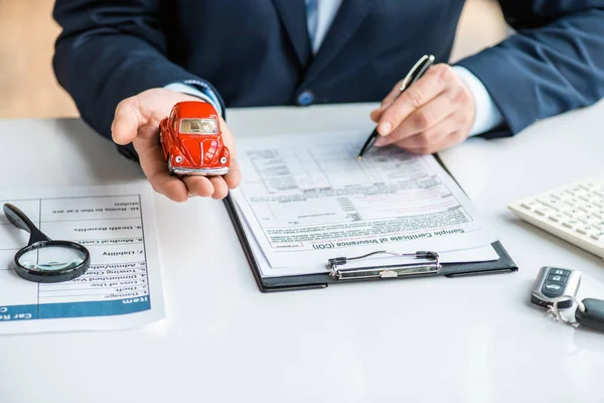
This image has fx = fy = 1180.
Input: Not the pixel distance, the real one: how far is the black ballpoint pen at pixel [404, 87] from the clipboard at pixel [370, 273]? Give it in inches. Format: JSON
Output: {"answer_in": 10.4}
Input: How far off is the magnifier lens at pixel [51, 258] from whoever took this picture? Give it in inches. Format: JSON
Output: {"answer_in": 38.0}
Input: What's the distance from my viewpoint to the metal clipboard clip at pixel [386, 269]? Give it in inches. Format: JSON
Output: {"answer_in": 38.7}
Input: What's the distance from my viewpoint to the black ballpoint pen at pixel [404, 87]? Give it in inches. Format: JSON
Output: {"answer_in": 46.3}
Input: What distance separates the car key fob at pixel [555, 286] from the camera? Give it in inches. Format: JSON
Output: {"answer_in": 38.2}
